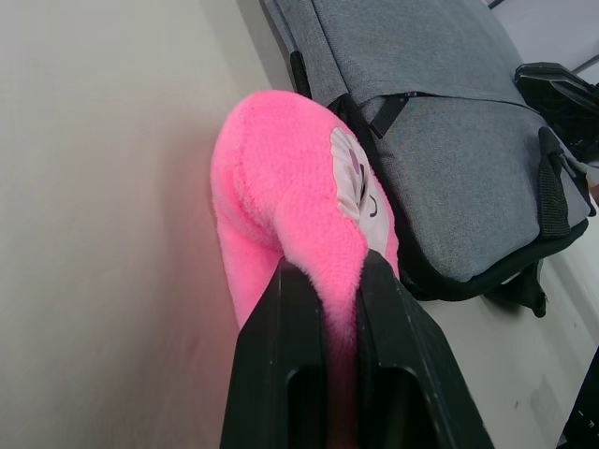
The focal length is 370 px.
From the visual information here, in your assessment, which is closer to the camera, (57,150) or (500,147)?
(57,150)

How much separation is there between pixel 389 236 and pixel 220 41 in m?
0.126

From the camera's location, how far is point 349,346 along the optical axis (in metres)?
0.065

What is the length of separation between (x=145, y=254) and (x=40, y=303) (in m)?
0.028

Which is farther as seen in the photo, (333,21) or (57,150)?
(333,21)

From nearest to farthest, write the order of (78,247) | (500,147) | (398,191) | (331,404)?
1. (331,404)
2. (78,247)
3. (398,191)
4. (500,147)

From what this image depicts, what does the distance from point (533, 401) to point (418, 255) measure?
0.514ft

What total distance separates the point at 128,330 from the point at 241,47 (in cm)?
14.7

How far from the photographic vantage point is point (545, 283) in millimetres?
315

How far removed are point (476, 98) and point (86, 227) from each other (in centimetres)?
22.1

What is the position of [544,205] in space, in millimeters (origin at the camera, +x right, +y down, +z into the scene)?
(147, -13, 216)

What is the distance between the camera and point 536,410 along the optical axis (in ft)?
0.747

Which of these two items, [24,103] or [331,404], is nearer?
[331,404]

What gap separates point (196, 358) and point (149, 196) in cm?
5.2

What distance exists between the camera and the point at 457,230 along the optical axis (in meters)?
0.166

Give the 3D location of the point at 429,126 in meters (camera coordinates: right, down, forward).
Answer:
(0.065, -0.049, 0.181)

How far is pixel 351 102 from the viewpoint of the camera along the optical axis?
16.6cm

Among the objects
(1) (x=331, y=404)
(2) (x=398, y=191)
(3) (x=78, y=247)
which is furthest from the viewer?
(2) (x=398, y=191)

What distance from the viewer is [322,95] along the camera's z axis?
0.175 meters

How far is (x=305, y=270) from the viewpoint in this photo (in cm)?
7.3

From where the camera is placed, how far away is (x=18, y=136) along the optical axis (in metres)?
0.102

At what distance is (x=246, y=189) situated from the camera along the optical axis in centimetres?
9.5

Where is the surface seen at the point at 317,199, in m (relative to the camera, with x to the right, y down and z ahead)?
(0.005, -0.006, 0.084)
